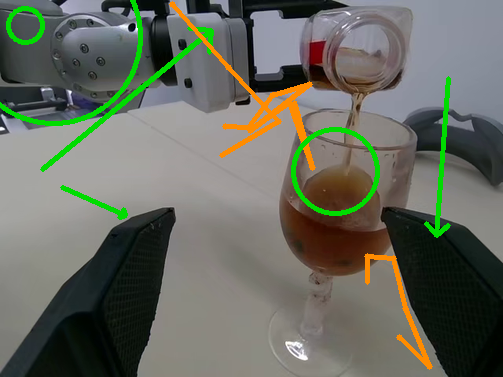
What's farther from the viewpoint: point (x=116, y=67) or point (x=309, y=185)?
Point (x=116, y=67).
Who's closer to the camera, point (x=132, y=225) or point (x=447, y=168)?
Point (x=132, y=225).
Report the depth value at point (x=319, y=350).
Approx. 23.2 cm.
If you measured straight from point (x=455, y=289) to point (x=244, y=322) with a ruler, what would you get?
Approx. 20.7 cm.
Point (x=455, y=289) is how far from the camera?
Approx. 6.7 cm.
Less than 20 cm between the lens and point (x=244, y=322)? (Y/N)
N.
